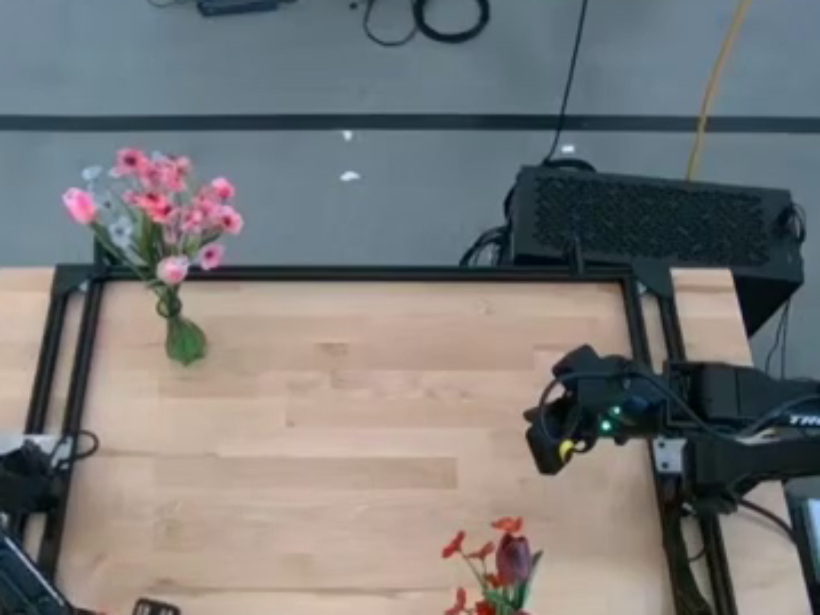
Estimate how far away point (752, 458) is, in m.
0.875
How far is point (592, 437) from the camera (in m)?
0.864
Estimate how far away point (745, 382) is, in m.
0.733
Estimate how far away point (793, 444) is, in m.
0.846
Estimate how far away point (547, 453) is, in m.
0.824
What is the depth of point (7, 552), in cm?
64.7
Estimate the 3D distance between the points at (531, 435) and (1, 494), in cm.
63.2
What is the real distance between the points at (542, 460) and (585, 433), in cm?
6.9
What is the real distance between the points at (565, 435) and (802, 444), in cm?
27.6
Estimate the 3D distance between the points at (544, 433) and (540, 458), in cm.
3.3
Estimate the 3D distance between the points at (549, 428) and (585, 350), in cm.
10.3
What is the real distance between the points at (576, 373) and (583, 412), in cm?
6.0
